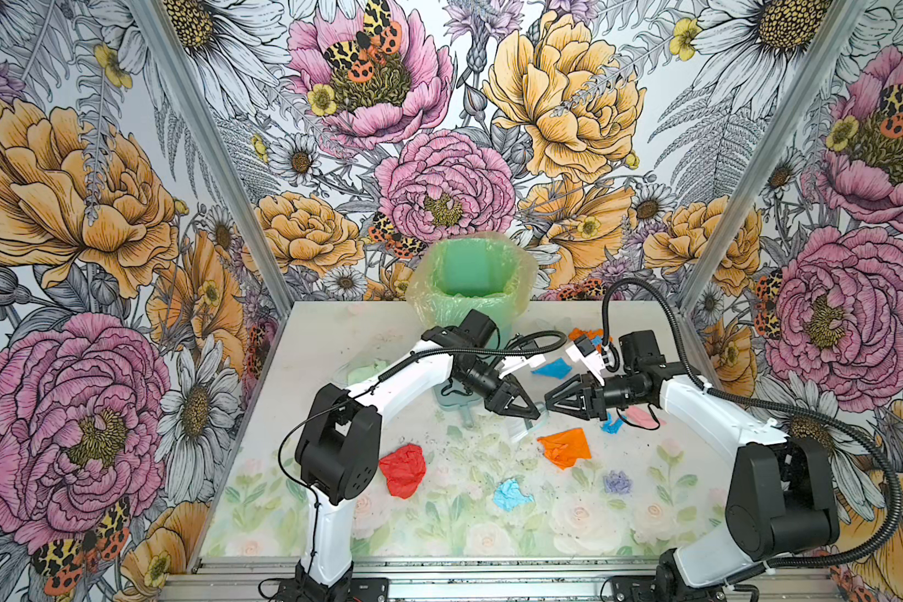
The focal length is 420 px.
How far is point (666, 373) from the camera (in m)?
0.654
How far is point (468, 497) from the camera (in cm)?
87.5
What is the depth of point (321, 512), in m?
0.562
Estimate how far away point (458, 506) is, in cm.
86.3
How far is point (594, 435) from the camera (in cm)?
97.7
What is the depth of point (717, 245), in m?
1.098
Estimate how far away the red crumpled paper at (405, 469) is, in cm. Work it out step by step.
Physical size ≈ 9.5 cm
Opposite edges: (396, 448), (414, 490)
Size in the image = √((414 - 396)² + (490 - 448)²) = 46 px
Distance = focal length · physical size / size in the image = 420 · 9.5 / 46 = 86.7 cm
